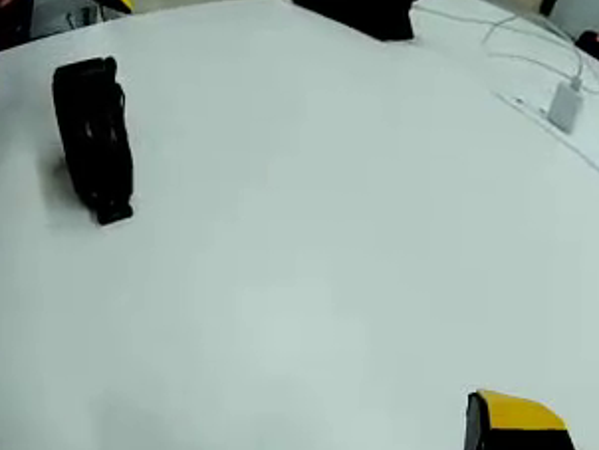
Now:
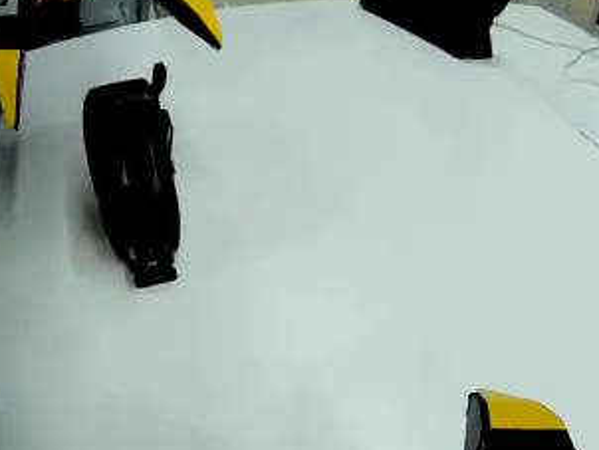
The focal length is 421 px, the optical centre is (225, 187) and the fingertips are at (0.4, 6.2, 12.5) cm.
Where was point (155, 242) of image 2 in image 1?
[114, 187]
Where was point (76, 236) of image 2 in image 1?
[46, 189]
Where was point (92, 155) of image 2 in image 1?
[60, 113]
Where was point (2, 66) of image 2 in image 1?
out of view
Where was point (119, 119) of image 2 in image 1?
[85, 88]
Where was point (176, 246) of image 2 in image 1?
[131, 193]
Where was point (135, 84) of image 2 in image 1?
[96, 61]
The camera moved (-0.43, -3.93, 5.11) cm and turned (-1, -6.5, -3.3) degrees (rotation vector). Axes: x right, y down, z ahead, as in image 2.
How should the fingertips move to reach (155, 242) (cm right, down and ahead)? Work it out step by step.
Same point in image 1: (114, 187)
Lens distortion: small
Without the rotation = (114, 187) rotated by (1, 6.5, 3.3) degrees = (164, 175)
Parallax in y = 175 - 242 = -67 px
Pixels from centre = 175 - 187 = -12 px
Depth = (focal length · move down - pixels from centre · move ahead) / parallax = (421 · (-3.93) - (-12) · 5.11) / (-67) = (-1654.53 - (-61.32)) / (-67) = -1593.21 / (-67) = 23.8 cm
Right of the camera = (x - centre x) · depth / focal length = (155 - 225) · 23.8 / 421 = -4.0 cm
Down from the camera = (y - centre y) · depth / focal length = (242 - 187) · 23.8 / 421 = 3.1 cm
From the fingertips = (right, down, depth) - fingertips = (-4.0, 3.1, 23.8) - (0.4, 6.2, 12.5) = (-4.4, -3.1, 11.3) cm
Would closing now pinch that exact spot? no
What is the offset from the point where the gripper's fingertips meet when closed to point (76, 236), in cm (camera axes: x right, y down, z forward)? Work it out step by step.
Same point in image 1: (46, 189)
Lens distortion: small
Without the rotation = (46, 189) rotated by (1, 6.5, 3.3) degrees = (100, 173)
Parallax in y = 173 - 236 = -63 px
Pixels from centre = 173 - 187 = -14 px
Depth = (focal length · move down - pixels from centre · move ahead) / parallax = (421 · (-3.93) - (-14) · 5.11) / (-63) = (-1654.53 - (-71.54)) / (-63) = -1582.99 / (-63) = 25.1 cm
Right of the camera ≈ -9.3 cm
Down from the camera ≈ 3.1 cm
From the fingertips = (right, down, depth) - fingertips = (-9.3, 3.1, 25.1) - (0.4, 6.2, 12.5) = (-9.7, -3.1, 12.6) cm
Would closing now pinch that exact spot? no
